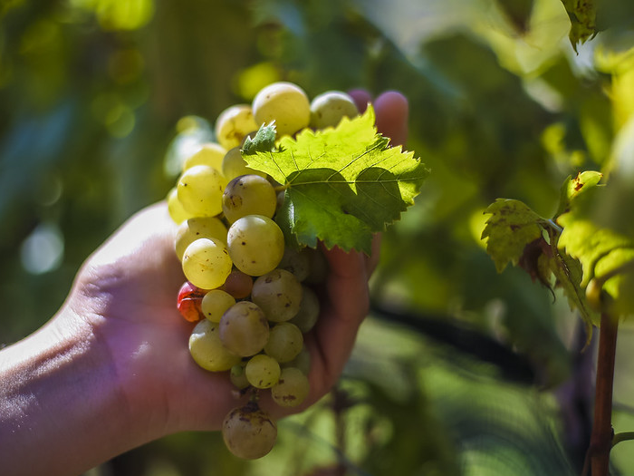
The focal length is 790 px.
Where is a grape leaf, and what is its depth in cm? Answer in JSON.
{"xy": [341, 182], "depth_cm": 25.4}
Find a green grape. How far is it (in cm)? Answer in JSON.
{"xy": [255, 244], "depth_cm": 24.5}
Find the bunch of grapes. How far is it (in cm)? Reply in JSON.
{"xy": [249, 262], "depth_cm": 24.9}
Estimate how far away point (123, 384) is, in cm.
29.3
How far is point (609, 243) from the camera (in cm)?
21.2
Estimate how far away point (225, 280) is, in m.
0.261
